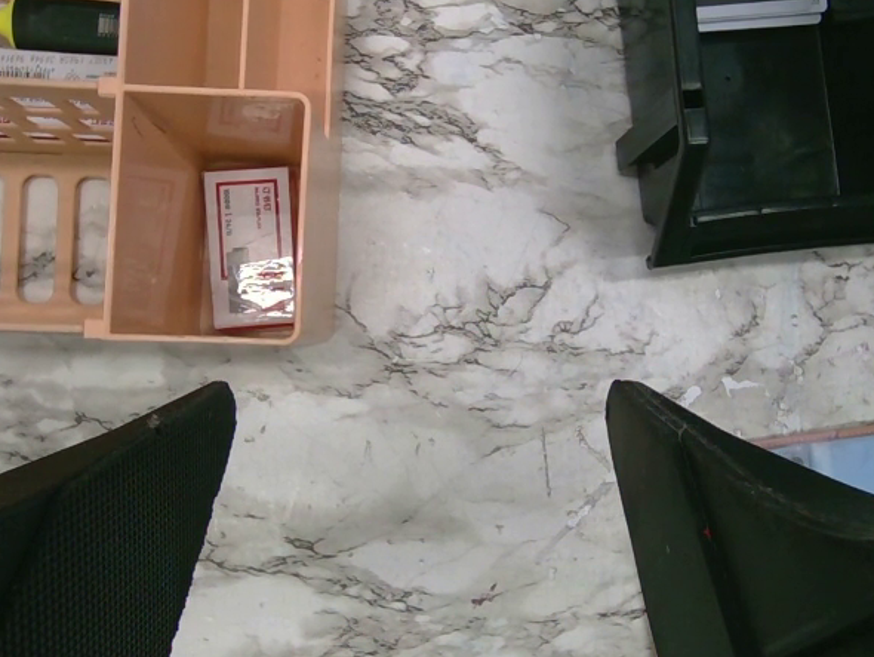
Question: Teleop here — fingers closer to the highlighter at x=51, y=24 or the small red-and-white packet at x=248, y=195? Tell me briefly.
Answer: The small red-and-white packet sits closer.

